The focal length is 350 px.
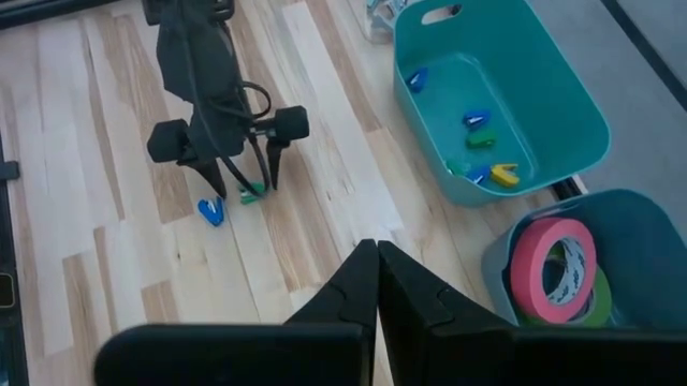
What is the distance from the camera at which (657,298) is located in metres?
0.39

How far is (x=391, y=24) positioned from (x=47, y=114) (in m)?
0.54

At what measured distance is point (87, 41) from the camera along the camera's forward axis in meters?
0.56

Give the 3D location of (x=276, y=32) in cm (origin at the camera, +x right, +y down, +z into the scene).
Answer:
(-11.5, -26.7, 57.0)

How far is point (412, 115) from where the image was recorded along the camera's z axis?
47.4 centimetres

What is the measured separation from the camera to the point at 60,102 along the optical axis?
1.707ft

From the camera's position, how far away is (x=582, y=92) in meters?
0.42

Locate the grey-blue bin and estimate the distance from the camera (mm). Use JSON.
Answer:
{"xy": [601, 231], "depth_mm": 427}

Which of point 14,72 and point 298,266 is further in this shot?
point 14,72

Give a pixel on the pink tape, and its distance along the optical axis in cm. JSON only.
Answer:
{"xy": [556, 267], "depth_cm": 44.3}

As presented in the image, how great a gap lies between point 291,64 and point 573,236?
0.46 m

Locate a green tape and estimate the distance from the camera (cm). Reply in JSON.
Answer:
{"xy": [600, 303], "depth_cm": 42.6}

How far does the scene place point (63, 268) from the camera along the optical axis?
448mm

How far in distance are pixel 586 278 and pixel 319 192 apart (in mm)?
350

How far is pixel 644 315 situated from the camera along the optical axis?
410mm

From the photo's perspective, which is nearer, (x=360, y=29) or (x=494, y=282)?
(x=494, y=282)

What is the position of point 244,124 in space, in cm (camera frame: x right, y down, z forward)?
(-10.5, -7.3, 36.0)

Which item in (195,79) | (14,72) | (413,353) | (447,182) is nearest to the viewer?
(413,353)

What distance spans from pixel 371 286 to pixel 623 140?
75.32 inches

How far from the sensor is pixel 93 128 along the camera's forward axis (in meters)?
0.51
